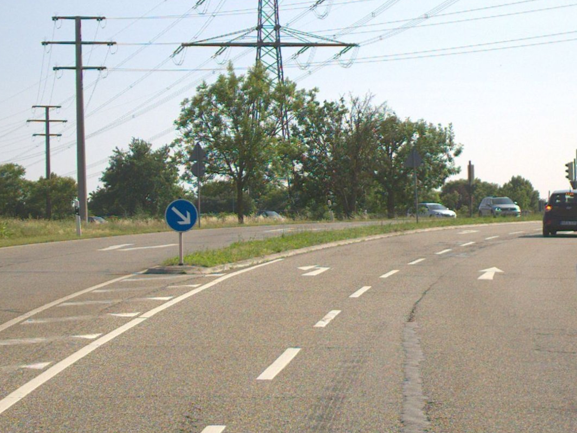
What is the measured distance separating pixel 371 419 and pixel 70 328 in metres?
8.30

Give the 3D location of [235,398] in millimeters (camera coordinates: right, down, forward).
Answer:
(-387, 1321, 13548)

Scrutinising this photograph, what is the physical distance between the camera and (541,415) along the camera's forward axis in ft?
41.8

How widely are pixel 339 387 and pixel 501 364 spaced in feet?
8.57

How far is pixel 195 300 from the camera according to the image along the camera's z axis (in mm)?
25594

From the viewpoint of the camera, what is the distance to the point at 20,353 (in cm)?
1710

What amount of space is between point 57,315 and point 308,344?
4.71m

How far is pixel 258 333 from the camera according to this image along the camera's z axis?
65.0ft

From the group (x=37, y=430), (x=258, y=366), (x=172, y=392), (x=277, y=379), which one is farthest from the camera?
(x=258, y=366)

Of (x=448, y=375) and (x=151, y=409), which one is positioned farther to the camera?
(x=448, y=375)

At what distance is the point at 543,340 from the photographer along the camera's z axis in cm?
1946

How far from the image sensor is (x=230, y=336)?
19427 mm

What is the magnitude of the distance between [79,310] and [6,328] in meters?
3.16

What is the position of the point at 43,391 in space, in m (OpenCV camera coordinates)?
(-1.84, 1.31, 13.96)

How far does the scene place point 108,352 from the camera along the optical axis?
17.3m

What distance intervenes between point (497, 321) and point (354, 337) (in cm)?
337

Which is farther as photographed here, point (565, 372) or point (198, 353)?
point (198, 353)

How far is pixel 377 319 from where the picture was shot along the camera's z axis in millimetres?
21842

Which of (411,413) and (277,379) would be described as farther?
(277,379)

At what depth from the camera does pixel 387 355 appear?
56.5 feet

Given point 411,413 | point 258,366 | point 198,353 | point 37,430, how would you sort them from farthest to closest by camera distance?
point 198,353, point 258,366, point 411,413, point 37,430

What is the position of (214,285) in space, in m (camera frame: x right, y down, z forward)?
(-1.16, 1.07, 28.96)

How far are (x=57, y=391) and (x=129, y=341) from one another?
4.65m
